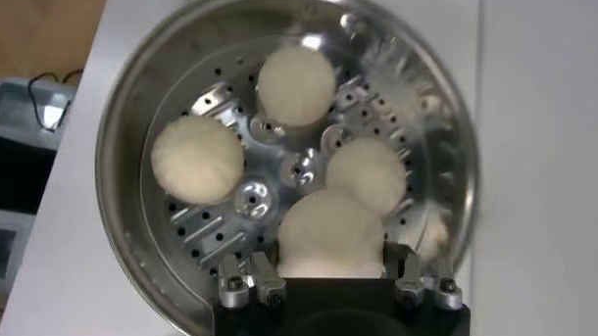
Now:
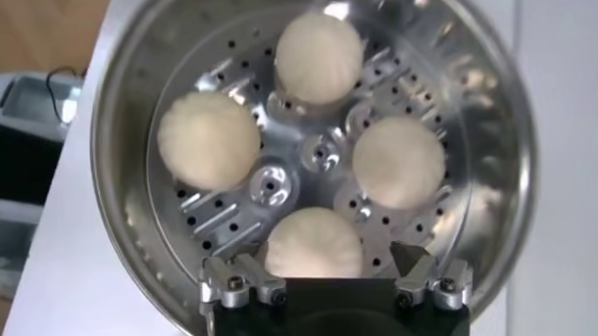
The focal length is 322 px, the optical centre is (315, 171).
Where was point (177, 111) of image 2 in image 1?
[170, 134]
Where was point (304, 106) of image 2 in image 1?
[283, 128]
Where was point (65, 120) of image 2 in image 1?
[46, 126]
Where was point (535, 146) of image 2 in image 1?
[479, 169]
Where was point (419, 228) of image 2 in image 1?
[385, 236]
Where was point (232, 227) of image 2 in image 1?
[218, 237]
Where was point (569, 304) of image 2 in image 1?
[522, 301]
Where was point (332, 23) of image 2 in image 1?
[308, 55]
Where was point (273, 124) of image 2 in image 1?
[255, 144]
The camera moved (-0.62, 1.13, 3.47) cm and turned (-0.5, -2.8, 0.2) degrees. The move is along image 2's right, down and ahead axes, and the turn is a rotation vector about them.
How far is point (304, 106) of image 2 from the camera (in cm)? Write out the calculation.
In image 1: (283, 128)
Lens distortion: small
With the camera's turn undone = (283, 128) rotated by (0.5, 2.8, -0.2) degrees = (299, 125)
Shift in y = 125 − 106 = 19 px
Pixels from centre = 125 − 171 = -46 px
Depth = (focal length × move down − pixels from centre × move ahead) / shift = (322 × 1.13 − (-46) × 3.47) / 19 = (363.86 − (-159.62)) / 19 = 523.48 / 19 = 27.6 cm
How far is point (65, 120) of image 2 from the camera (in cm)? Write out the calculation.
In image 1: (46, 126)
Lens distortion: small
With the camera's turn undone = (46, 126) rotated by (0.5, 2.8, -0.2) degrees = (71, 126)
Shift in x = 71 − 65 = 6 px, too small to triangulate
Depth by eye ≈ 92.3 cm
